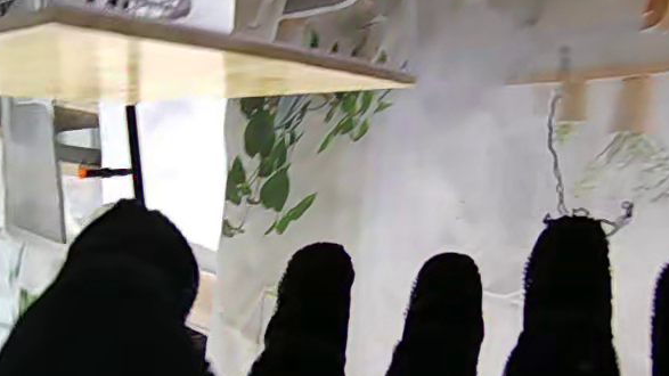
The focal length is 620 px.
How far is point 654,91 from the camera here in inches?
19.73

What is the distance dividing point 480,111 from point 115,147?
1.03 meters

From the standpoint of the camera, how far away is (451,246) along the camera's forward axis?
2.145ft

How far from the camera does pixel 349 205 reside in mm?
795

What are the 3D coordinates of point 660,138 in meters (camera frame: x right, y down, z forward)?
(0.271, -0.041, 0.492)

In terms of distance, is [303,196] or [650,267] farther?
[303,196]

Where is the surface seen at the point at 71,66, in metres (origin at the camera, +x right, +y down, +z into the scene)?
(-0.149, -0.069, 0.372)

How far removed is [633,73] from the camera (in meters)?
0.52

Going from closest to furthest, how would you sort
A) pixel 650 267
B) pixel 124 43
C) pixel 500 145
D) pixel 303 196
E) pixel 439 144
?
1. pixel 124 43
2. pixel 650 267
3. pixel 500 145
4. pixel 439 144
5. pixel 303 196

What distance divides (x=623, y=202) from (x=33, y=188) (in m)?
1.65

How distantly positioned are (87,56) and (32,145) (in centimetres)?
161.1

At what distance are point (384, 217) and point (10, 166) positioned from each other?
1523 millimetres

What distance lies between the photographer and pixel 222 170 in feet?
3.45

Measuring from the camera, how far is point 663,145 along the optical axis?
0.49m

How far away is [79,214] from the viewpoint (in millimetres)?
1595

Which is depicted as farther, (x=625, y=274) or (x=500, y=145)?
(x=500, y=145)

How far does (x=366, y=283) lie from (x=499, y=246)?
0.660 ft

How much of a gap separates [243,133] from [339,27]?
25.0 cm

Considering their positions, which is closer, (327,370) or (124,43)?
(327,370)

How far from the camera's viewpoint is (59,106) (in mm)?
1647

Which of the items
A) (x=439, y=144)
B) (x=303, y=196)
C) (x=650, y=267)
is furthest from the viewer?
(x=303, y=196)

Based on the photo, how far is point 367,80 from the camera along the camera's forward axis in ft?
1.36

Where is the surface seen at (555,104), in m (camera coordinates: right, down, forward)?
(0.212, -0.080, 0.575)
